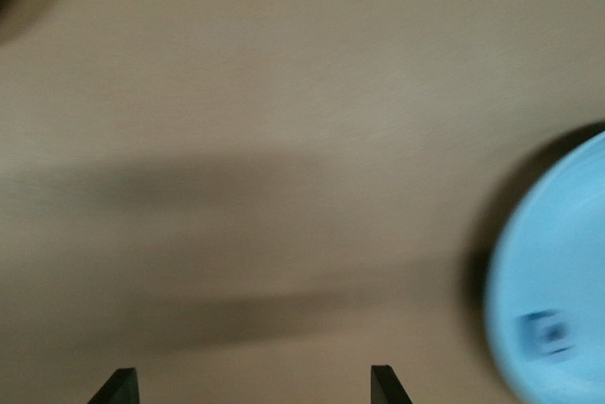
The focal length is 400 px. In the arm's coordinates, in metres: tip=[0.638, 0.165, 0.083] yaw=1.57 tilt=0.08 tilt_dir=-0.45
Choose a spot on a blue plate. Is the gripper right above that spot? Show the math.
Blue plate: at (545, 303)
Where the gripper would land: (267, 297)
Error right in the image ≈ 0.173 m
Error up in the image ≈ -0.005 m
Image right, in the arm's axes = (cos(yaw), sin(yaw)) = (cos(1.57), sin(1.57)) = (0.001, 1.000)
Image up, in the arm's axes = (-sin(yaw), cos(yaw)) = (-1.000, 0.001)
Move = error right × image right + error up × image up = 0.173 × (0.001, 1.000) + (-0.005) × (-1.000, 0.001) = (0.005, 0.173) m
Target = tip + move = (0.638, 0.165) + (0.005, 0.173) = (0.643, 0.338) m
Distance to move = √(0.005² + 0.173²) = 0.173 m
Lined up (within 0.02 m)? 0.173 ≥ 0.02, so no
